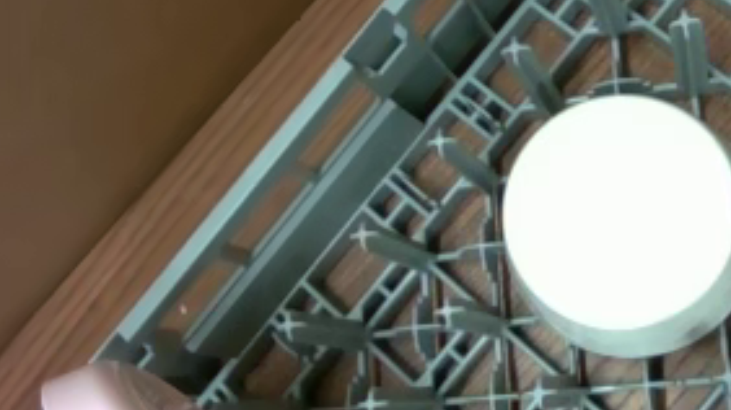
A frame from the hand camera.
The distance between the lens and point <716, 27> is 41.7cm.
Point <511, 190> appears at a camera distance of 35.4cm.
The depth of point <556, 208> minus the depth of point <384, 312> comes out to -10.2cm.
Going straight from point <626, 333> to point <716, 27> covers 18.7cm.
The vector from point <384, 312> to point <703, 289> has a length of 18.0cm.
